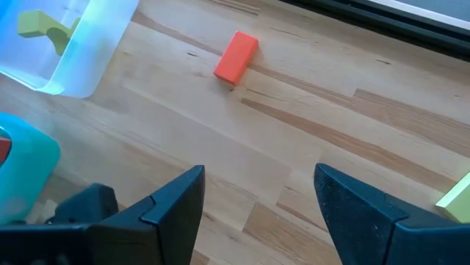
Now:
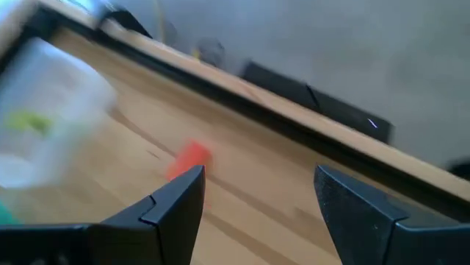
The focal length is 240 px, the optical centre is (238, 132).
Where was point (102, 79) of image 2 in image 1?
out of view
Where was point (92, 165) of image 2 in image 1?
[124, 75]
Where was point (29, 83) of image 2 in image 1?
out of view
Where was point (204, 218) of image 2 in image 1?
[261, 112]
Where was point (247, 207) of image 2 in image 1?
[307, 95]
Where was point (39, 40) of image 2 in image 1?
out of view
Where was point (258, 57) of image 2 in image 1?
out of view
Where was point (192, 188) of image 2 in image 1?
on the gripper
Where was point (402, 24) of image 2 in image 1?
out of view
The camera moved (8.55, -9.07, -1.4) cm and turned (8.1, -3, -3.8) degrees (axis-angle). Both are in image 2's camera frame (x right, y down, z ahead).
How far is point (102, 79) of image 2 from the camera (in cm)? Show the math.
Same point in image 1: out of view, so can't triangulate
Estimated depth ≈ 34.2 cm
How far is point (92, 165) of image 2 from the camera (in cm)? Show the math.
Same point in image 1: (124, 75)
Lens distortion: small
Without the rotation = (124, 75) rotated by (-8.1, 3, 3.8) degrees = (144, 104)
Shift in y = 104 − 165 = -61 px
Pixels from centre = 104 − 132 = -28 px
Depth = (focal length × move down − pixels from centre × move ahead) ÷ shift = (240 × (-9.07) − (-28) × (-1.4)) ÷ (-61) = (-2176.8 − 39.2) ÷ (-61) = -2216 ÷ (-61) = 36.3 cm
